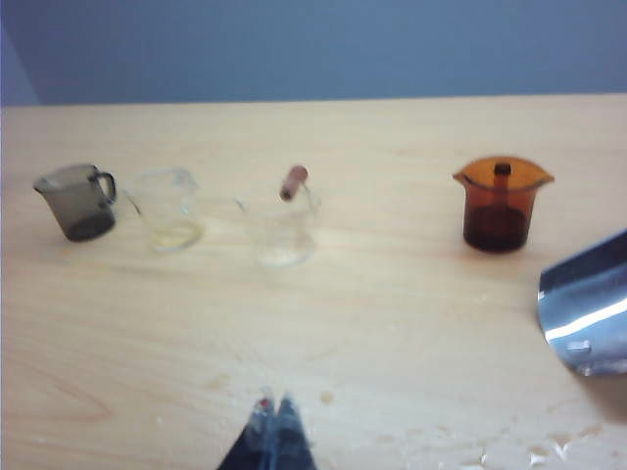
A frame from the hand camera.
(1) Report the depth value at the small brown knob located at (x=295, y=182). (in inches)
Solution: I'd say 16.4 inches.
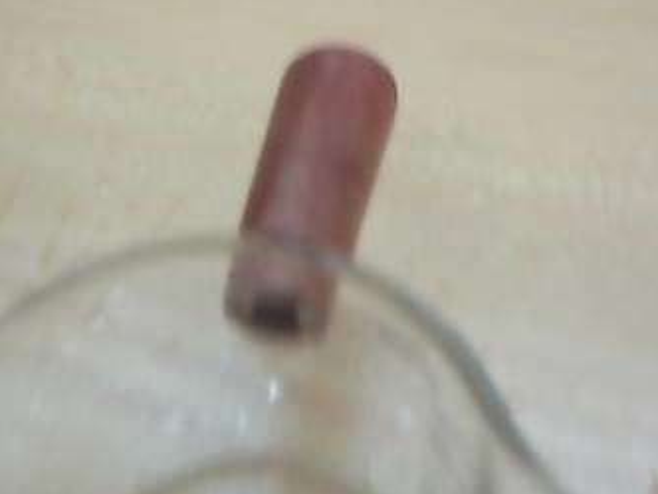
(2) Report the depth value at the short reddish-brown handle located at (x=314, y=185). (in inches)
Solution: I'd say 4.8 inches.
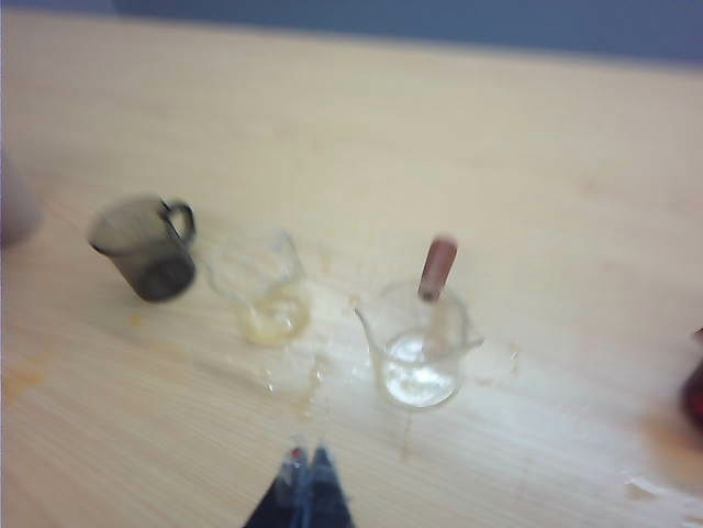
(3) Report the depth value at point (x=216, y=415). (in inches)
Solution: I'd say 13.0 inches.
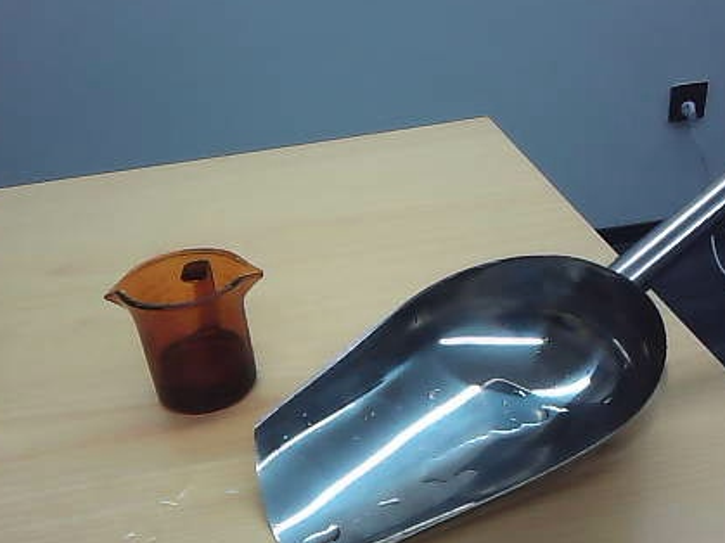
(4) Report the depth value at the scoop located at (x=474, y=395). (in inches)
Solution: I'd say 12.8 inches.
